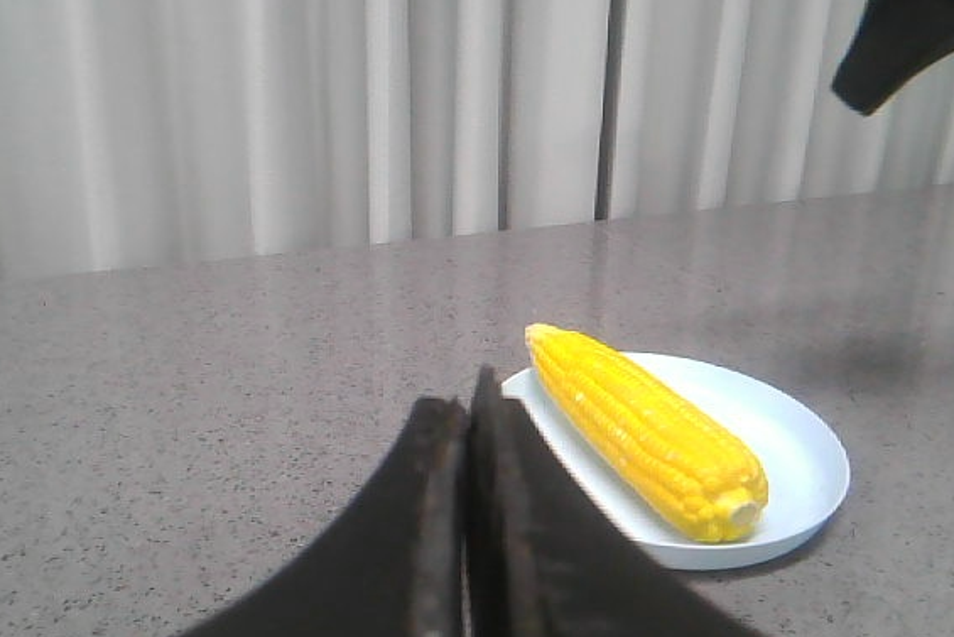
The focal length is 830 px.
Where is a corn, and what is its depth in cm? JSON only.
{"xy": [686, 465], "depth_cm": 37.0}
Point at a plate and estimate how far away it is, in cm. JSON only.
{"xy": [802, 457], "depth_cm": 43.0}
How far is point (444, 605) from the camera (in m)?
0.066
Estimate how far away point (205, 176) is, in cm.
73.5
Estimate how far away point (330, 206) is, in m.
0.788
